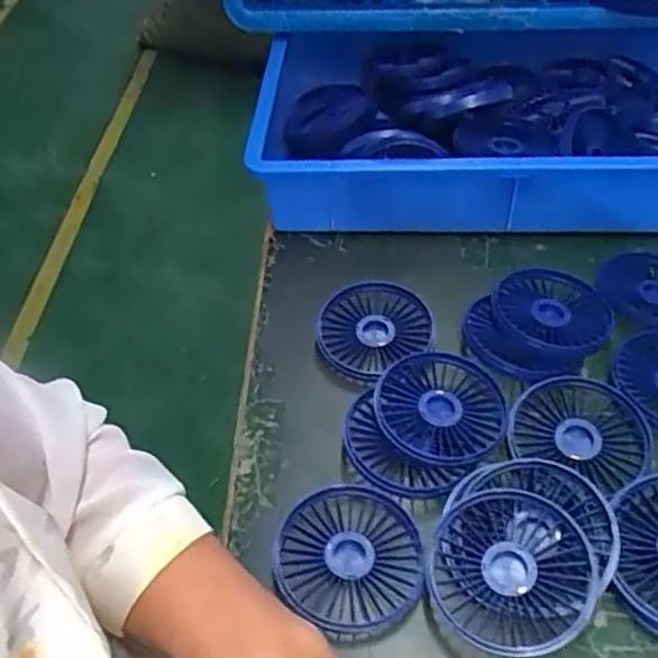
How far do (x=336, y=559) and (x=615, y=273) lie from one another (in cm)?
32.0

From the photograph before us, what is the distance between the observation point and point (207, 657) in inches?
12.55

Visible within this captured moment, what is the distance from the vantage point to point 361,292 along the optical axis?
535 mm

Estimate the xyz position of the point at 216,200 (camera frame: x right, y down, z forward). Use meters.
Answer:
(-0.281, -0.320, 1.701)

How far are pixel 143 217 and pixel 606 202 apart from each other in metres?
1.418

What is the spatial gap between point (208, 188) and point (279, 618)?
59.58 inches

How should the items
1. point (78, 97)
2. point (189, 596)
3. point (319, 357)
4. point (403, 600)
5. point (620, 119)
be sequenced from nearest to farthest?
point (189, 596) → point (403, 600) → point (319, 357) → point (620, 119) → point (78, 97)

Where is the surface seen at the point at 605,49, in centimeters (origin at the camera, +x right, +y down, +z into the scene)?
(27.8, -28.0, 68.6)

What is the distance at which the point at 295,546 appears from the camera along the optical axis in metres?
0.410

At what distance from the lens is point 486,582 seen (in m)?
0.376

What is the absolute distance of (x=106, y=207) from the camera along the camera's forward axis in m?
1.823

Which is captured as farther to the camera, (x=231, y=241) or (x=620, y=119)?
(x=231, y=241)

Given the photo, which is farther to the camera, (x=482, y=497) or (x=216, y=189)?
(x=216, y=189)

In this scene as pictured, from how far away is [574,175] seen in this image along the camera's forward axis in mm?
529

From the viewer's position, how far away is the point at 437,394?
18.26 inches

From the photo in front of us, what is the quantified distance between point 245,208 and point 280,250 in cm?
103.9

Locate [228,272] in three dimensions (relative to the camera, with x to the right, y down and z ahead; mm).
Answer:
(-222, -125, 1514)

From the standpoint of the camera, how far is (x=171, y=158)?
6.231 feet

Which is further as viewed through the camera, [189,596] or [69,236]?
[69,236]

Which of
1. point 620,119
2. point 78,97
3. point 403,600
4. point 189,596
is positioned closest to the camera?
point 189,596

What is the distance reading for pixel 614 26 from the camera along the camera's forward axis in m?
0.665

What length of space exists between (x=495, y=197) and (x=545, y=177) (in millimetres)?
40

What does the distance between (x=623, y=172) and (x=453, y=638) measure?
0.360 meters
